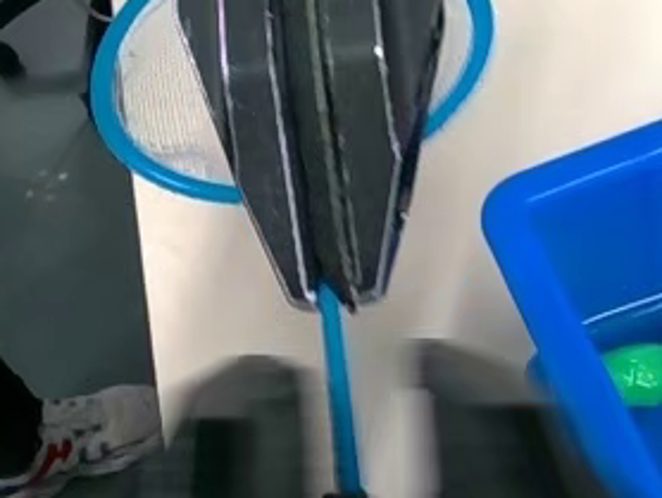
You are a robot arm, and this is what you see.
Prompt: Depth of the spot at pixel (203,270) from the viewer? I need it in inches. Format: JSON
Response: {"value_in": 12.3}

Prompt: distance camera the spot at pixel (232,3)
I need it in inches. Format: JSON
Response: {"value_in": 4.7}

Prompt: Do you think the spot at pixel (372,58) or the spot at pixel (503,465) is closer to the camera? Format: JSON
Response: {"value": "spot at pixel (503,465)"}

